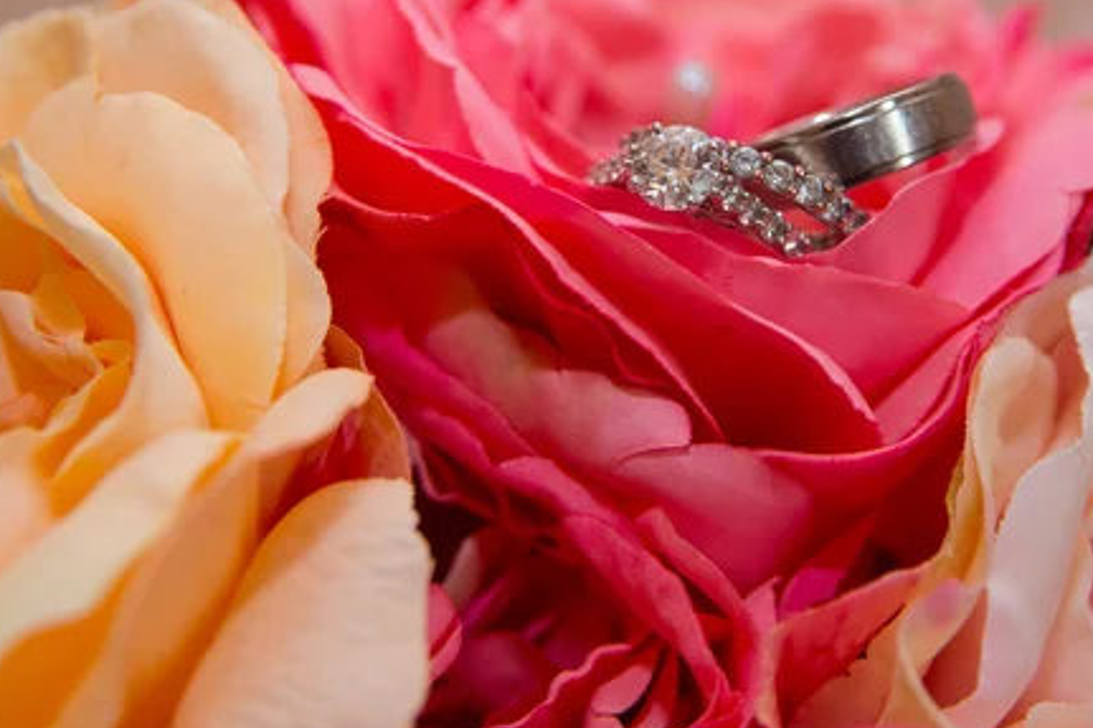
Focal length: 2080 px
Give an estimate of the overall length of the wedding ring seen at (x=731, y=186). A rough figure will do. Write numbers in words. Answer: two centimetres
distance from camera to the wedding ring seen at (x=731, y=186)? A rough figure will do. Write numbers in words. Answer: sixteen centimetres
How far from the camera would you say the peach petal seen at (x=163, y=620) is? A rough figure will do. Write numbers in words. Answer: fourteen centimetres
